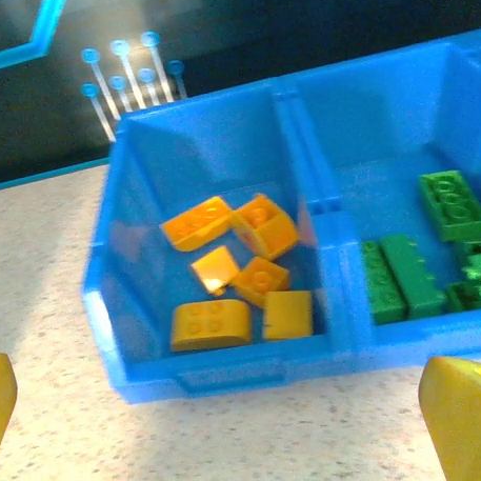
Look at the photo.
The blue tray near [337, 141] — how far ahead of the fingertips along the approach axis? It's 32.2 cm.
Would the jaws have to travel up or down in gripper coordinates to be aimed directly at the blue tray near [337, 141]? For pointing at the blue tray near [337, 141], the required vertical shift in gripper coordinates is down.
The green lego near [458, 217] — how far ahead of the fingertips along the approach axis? It's 22.5 cm.
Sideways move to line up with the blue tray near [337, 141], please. Roughly 11.5 cm to the right for the blue tray near [337, 141].
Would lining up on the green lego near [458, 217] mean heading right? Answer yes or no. Yes
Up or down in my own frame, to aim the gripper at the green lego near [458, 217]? For pointing at the green lego near [458, 217], the required vertical shift in the end effector's frame is down.
